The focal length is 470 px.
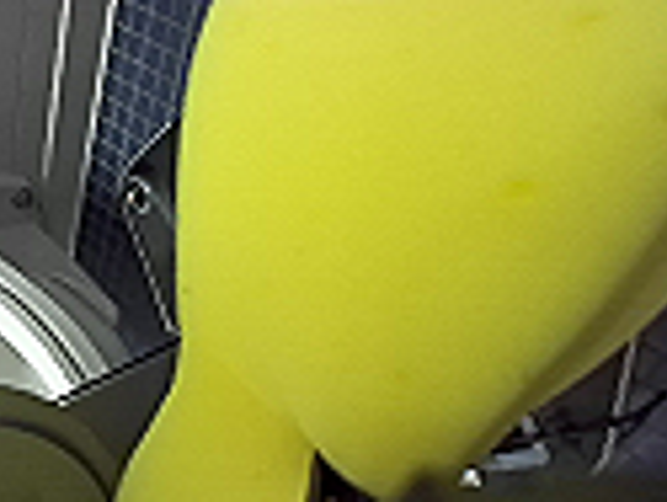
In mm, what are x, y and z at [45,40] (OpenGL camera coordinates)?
(-577, 424, -875)

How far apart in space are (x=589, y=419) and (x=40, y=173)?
1.114m

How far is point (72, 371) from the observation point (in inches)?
25.33

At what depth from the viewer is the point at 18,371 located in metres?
0.825

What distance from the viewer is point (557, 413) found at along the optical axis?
0.436 meters

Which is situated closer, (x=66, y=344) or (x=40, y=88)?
(x=66, y=344)

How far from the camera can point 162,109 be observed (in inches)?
38.57

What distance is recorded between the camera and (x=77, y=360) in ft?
2.136

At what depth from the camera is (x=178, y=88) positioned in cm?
94.4

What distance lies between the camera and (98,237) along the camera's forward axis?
1.165m

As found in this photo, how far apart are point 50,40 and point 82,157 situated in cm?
28.5

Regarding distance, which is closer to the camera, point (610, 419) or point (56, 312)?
point (610, 419)

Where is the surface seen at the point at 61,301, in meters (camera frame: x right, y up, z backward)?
(-0.432, -0.081, -0.694)

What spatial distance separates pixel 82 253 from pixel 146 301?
0.243 meters

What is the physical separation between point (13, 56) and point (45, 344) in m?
0.585

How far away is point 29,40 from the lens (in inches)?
33.34

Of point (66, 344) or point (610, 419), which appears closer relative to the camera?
point (610, 419)

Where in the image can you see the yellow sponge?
(434, 226)
